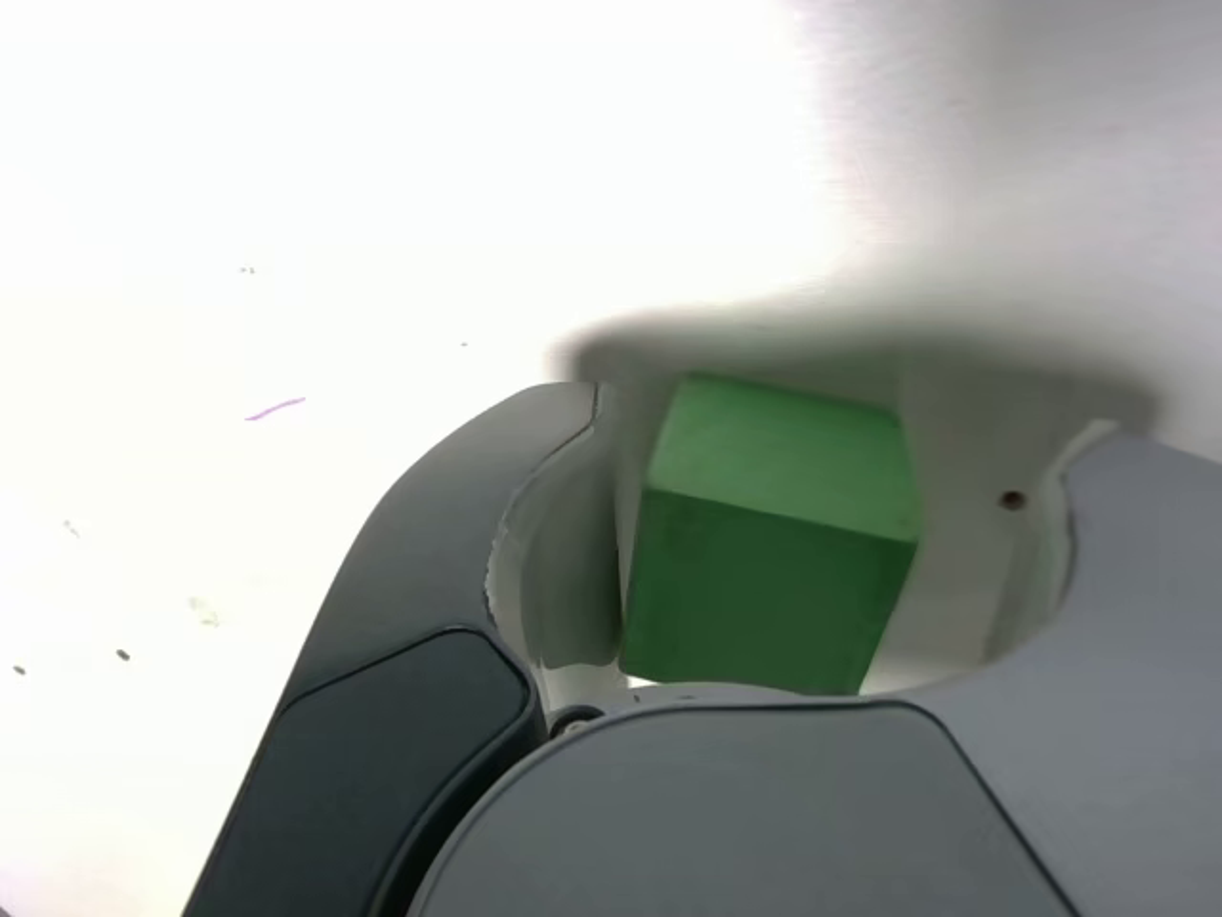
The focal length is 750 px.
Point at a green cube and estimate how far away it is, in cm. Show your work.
Pixel: (778, 526)
Opposite edges: (638, 521), (910, 563)
Size in pixels = sqrt((910 - 638)^2 + (563 - 521)^2) = 275 px
Physical size ≈ 3.9 cm
Depth = focal length * physical size / size in pixels = 750 * 3.9 / 275 = 10.6 cm
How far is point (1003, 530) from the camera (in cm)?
14.1
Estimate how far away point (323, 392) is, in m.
0.17
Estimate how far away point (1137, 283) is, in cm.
11.4
